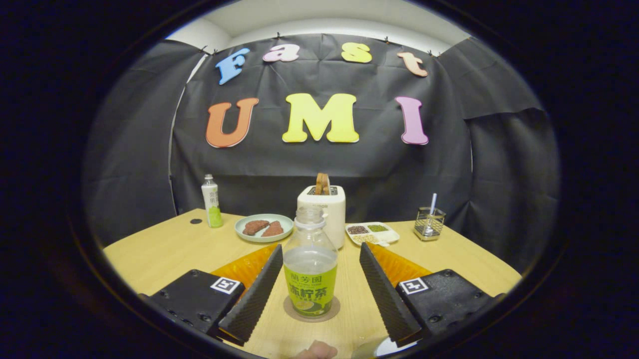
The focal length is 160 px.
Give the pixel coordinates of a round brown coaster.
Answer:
[312,318]

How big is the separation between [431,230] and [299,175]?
22.03 inches

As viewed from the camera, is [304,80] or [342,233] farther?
[304,80]

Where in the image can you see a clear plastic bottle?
[310,264]

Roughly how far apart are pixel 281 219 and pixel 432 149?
801 millimetres

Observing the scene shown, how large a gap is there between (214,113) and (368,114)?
822mm

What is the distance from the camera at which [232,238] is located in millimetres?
422

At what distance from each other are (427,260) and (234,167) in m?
0.845

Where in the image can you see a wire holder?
(429, 223)

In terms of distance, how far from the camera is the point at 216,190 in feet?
1.610

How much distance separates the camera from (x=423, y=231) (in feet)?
1.336

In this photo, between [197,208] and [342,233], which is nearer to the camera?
[342,233]

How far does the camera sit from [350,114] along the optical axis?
2.220 ft

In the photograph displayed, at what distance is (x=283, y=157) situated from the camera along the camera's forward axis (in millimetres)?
682

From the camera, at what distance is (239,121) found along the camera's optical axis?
0.670 metres

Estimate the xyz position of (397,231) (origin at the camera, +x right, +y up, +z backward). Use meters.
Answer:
(0.258, -0.198, -0.503)

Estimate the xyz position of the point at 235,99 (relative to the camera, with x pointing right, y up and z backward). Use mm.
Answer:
(-485, 523, -661)

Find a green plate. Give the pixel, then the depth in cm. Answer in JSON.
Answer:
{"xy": [264, 228], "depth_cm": 51.3}

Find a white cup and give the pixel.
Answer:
(387, 347)

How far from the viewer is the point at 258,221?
54.7 centimetres

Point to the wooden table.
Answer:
[164,249]

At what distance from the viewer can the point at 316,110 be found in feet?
2.225
